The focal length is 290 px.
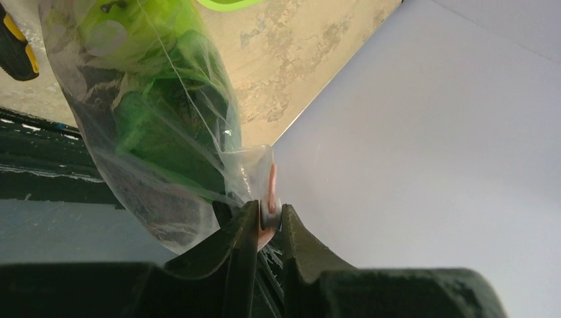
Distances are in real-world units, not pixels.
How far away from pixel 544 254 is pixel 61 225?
3.107 feet

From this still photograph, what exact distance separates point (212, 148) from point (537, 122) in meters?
0.823

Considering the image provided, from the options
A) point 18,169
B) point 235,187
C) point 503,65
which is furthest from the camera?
point 503,65

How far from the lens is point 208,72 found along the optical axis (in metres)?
0.162

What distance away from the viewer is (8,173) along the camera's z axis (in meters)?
0.344

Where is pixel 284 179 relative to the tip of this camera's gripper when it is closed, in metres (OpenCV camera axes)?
(0.007, 0.034, 0.703)

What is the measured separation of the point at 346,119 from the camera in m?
0.823

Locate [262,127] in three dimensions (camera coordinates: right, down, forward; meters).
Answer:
(-0.053, -0.081, 0.712)

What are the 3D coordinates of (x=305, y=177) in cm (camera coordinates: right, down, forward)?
(6.3, 4.9, 83.0)

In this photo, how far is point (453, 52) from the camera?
0.761m

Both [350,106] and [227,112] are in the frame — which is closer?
[227,112]

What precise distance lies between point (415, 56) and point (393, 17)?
0.145m

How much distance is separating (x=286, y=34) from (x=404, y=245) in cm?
56.4

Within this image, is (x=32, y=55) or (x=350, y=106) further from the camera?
(x=350, y=106)

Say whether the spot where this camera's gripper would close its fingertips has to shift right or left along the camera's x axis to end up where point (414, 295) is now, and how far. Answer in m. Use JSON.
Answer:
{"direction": "right", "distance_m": 0.021}

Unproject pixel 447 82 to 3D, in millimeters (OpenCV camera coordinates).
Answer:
(433, -206, 751)

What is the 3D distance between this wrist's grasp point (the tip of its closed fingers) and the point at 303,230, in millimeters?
49

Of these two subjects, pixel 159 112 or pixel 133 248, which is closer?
pixel 159 112

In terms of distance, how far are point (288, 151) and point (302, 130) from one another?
75 millimetres

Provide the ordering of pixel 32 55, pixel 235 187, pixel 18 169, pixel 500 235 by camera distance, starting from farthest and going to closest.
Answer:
pixel 500 235, pixel 18 169, pixel 32 55, pixel 235 187

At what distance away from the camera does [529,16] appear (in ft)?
2.084

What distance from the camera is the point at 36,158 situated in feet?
1.175

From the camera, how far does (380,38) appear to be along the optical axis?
0.836 meters

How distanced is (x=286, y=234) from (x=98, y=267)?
0.234ft

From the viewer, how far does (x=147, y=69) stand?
0.533ft

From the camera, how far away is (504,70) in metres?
0.712

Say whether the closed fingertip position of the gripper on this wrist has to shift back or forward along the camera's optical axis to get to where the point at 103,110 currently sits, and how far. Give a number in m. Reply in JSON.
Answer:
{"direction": "forward", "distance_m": 0.028}
